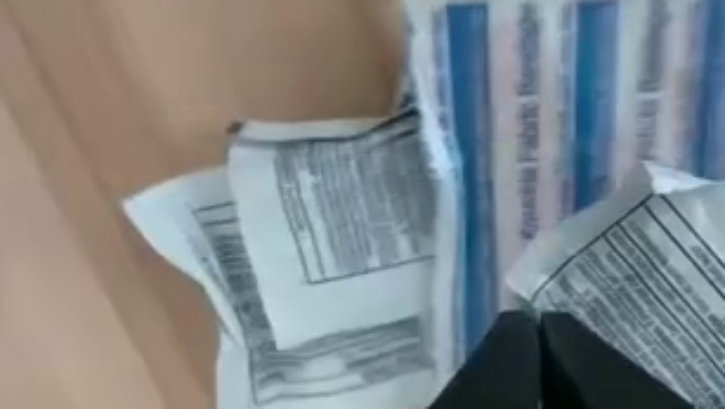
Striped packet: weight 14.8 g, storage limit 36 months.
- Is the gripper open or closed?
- It looks closed.
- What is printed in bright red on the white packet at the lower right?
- The print on that white packet is dark grey or black, not bright red.
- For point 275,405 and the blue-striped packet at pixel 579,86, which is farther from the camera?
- point 275,405
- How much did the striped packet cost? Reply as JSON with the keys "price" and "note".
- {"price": null, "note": "The photo doesn't show what the packet cost."}
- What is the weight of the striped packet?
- The striped packet weighs 14.8 g.
